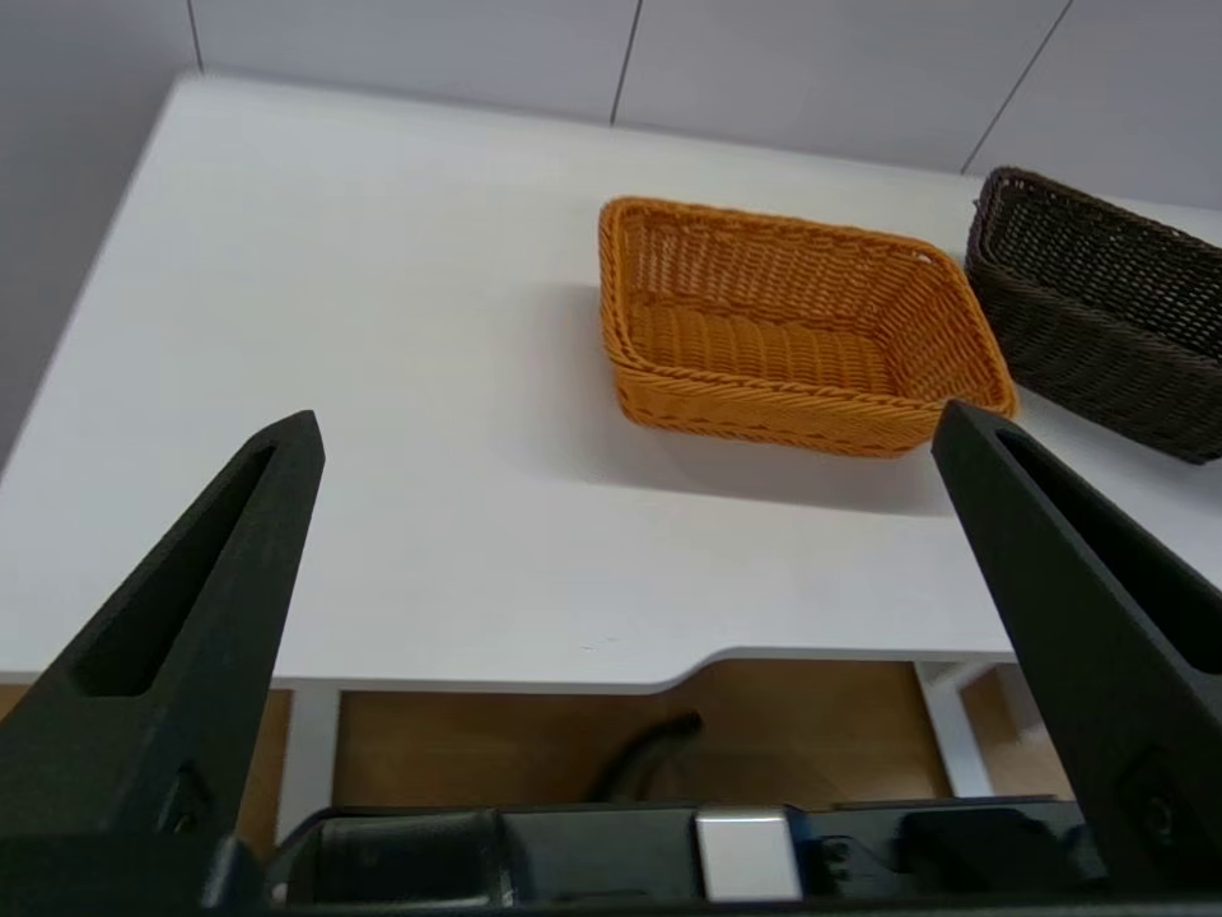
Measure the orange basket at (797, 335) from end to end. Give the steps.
Real size ≈ 28.8 cm
Edges: (602, 305), (1003, 362)
Apparent size = √((1003 − 602)² + (362 − 305)²) = 405 px
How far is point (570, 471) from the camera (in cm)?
56.5
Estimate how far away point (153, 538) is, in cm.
47.6
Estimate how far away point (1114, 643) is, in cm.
8.2
